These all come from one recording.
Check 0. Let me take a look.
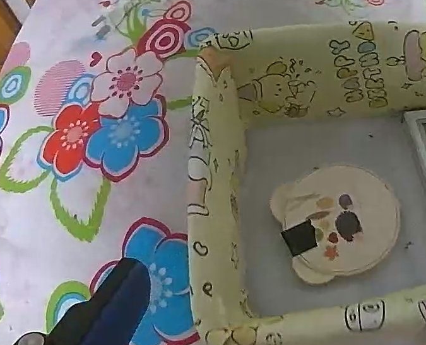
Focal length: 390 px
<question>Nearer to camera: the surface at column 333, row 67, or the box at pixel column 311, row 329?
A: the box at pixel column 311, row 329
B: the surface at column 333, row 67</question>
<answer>A: the box at pixel column 311, row 329</answer>
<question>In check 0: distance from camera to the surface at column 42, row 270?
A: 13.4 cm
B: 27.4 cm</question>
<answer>B: 27.4 cm</answer>
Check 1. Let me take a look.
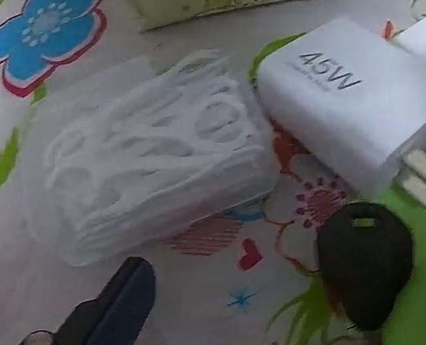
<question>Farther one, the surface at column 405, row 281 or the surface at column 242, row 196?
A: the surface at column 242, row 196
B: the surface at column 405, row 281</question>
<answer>A: the surface at column 242, row 196</answer>
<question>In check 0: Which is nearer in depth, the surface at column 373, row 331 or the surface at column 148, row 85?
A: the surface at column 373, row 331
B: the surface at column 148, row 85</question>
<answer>A: the surface at column 373, row 331</answer>
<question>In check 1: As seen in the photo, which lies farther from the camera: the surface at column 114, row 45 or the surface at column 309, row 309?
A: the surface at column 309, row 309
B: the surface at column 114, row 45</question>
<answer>B: the surface at column 114, row 45</answer>
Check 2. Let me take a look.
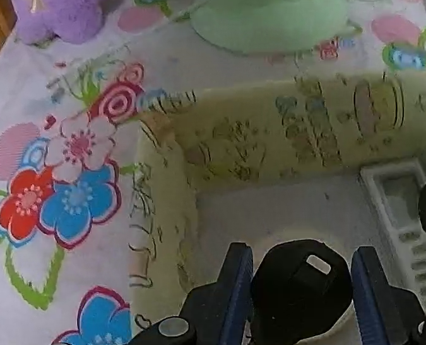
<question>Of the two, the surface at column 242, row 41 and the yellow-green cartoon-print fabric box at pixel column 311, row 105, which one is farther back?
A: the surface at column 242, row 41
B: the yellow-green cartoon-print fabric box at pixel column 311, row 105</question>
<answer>A: the surface at column 242, row 41</answer>
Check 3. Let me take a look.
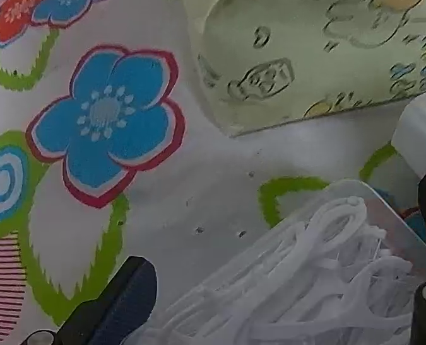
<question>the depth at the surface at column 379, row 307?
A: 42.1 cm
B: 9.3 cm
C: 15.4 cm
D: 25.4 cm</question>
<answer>B: 9.3 cm</answer>
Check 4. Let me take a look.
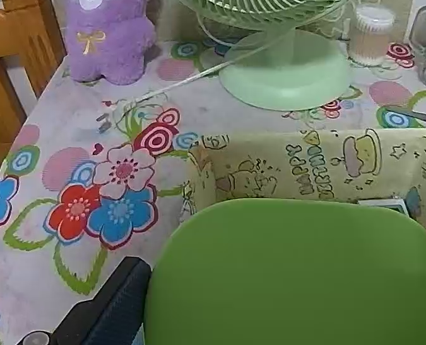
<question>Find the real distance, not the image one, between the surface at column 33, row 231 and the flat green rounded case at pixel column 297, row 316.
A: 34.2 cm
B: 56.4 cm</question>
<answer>A: 34.2 cm</answer>
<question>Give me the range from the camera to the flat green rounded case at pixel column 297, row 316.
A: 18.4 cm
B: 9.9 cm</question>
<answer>B: 9.9 cm</answer>
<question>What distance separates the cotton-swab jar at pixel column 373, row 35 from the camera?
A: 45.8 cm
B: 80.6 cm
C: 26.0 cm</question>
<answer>A: 45.8 cm</answer>
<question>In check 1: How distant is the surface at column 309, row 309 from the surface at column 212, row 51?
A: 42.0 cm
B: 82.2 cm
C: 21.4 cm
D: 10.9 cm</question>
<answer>D: 10.9 cm</answer>
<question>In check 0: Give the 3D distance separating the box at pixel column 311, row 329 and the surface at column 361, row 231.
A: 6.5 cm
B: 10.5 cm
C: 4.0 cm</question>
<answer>B: 10.5 cm</answer>
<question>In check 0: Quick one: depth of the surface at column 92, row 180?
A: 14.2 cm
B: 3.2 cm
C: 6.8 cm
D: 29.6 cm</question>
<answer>D: 29.6 cm</answer>
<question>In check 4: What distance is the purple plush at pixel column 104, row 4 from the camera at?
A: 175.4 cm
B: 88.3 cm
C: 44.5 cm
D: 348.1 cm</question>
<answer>C: 44.5 cm</answer>
